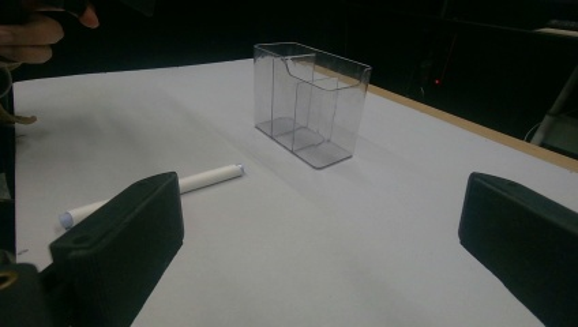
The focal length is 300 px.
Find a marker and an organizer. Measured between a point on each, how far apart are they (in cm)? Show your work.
Marker: at (207, 179), depth ≈ 26.8 cm
Organizer: at (311, 119), depth ≈ 28.7 cm
Difference across the image ≈ 11.1 cm
Depth difference = 28.7 - 26.8 = 1.9 cm
Total distance = √(difference across the image² + depth difference²) = √(11.1² + 1.9²) = 11.3 cm
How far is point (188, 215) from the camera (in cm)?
23.7
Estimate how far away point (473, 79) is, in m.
1.81
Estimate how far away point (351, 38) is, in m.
1.77
